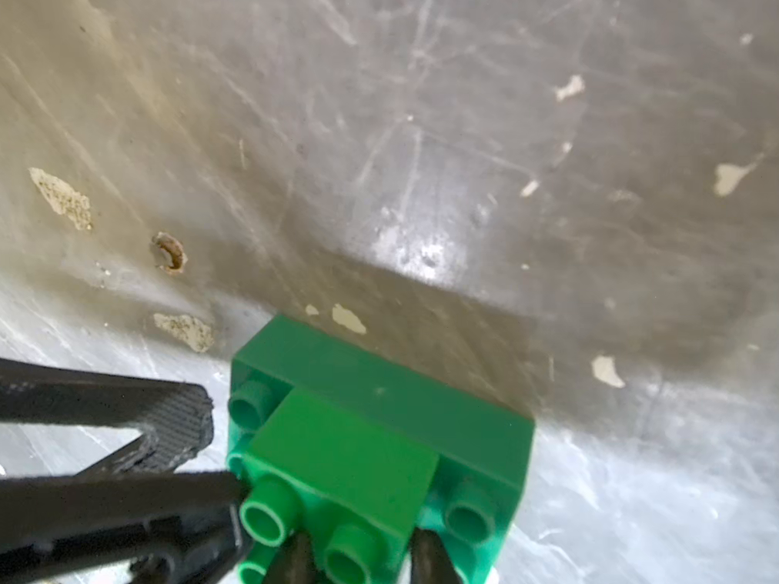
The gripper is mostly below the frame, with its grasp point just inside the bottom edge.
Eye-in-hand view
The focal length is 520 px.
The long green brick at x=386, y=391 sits 29 mm from the gripper's fingertips.
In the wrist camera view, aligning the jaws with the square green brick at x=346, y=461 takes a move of 1 mm to the left and 19 mm up.
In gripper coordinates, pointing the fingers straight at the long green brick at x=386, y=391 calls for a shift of 6 mm to the right and 22 mm up.
